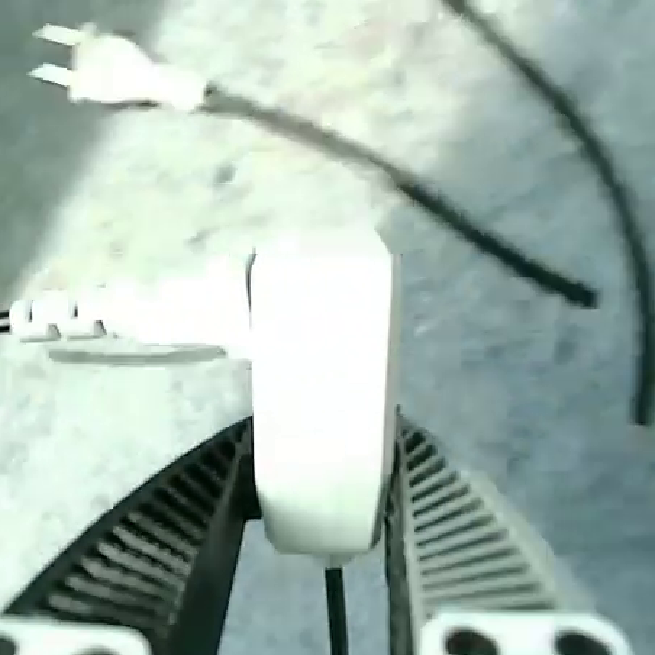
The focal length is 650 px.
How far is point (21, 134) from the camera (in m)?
0.225
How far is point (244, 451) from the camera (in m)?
0.119
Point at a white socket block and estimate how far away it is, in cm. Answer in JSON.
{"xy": [320, 332], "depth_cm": 10.4}
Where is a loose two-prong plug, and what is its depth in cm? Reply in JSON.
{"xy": [112, 73], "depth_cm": 21.1}
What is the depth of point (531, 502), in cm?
20.2
